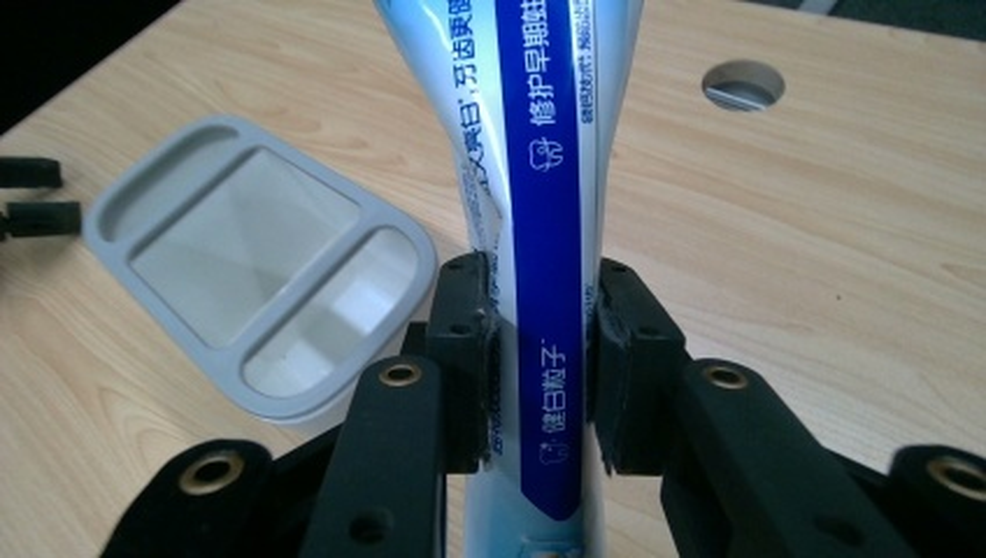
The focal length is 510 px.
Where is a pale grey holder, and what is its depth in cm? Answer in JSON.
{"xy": [275, 266], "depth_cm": 17.5}
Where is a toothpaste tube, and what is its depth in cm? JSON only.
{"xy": [519, 63], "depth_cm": 7.4}
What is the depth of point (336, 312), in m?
0.160
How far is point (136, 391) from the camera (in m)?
0.289
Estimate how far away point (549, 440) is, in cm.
8.7
